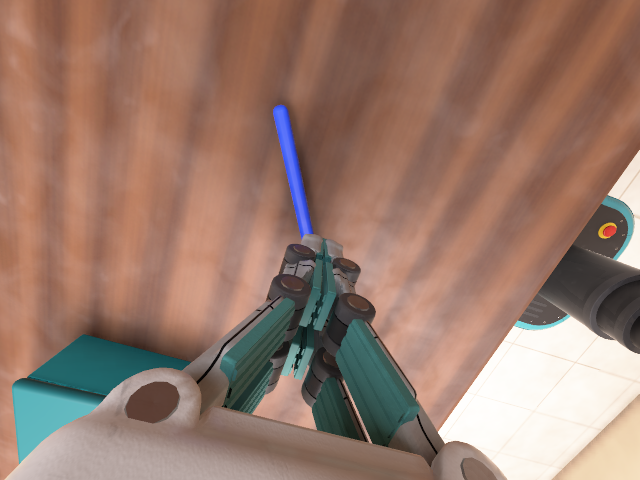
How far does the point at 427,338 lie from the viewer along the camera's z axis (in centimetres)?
23.1

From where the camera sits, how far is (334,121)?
0.567 feet

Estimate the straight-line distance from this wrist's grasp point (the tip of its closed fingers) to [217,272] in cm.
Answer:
10.4

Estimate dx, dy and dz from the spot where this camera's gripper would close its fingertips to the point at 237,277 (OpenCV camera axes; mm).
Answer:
(-64, 6, 67)

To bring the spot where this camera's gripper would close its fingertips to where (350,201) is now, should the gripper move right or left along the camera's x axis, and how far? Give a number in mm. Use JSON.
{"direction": "right", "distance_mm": 28}

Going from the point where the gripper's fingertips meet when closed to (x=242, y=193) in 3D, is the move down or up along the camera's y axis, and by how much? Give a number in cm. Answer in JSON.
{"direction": "up", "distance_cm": 6.0}

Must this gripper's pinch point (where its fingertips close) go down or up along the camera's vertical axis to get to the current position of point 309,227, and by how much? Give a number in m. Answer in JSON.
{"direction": "up", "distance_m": 0.035}

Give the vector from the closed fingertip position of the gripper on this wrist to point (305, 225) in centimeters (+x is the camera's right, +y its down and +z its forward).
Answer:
(-0.6, -3.6, 4.0)

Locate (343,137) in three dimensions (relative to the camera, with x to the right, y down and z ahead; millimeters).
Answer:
(16, -71, 176)

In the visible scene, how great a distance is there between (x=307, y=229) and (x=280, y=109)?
8.2 centimetres

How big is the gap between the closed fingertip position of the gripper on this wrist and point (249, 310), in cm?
10.3

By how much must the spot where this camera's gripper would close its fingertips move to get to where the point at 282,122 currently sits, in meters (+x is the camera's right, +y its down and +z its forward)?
(-0.019, -0.102, 0.018)

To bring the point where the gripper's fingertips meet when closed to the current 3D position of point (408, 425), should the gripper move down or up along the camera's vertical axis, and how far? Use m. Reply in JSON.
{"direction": "down", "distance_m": 0.019}

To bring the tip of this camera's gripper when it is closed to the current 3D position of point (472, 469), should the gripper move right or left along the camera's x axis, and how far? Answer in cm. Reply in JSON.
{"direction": "right", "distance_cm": 3.5}

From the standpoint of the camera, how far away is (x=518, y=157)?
0.587ft

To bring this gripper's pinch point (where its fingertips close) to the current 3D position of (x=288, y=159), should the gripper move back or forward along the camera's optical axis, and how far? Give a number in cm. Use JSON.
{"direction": "forward", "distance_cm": 2.5}

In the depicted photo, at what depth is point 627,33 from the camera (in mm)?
154

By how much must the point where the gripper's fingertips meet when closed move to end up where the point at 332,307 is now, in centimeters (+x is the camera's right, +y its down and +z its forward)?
(1.1, 0.4, -3.7)
